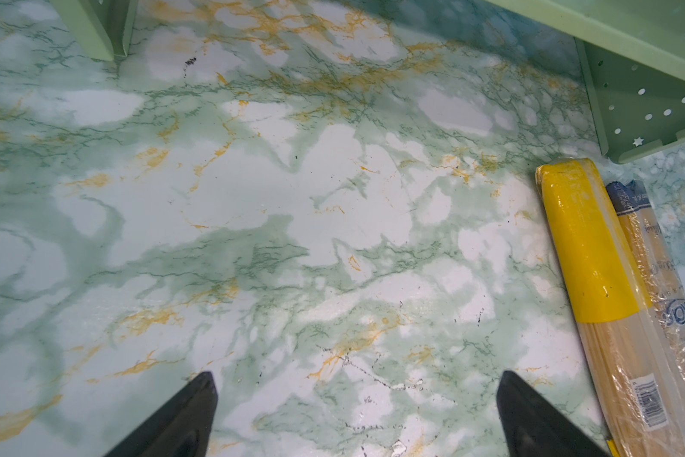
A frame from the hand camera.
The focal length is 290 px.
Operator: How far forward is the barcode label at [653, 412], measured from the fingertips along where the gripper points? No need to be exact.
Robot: Approximately 0.08 m.
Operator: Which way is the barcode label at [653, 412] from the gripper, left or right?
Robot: Looks like right.
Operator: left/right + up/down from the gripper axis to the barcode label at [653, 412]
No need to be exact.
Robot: Move 0.25 m to the right and 0.16 m down.
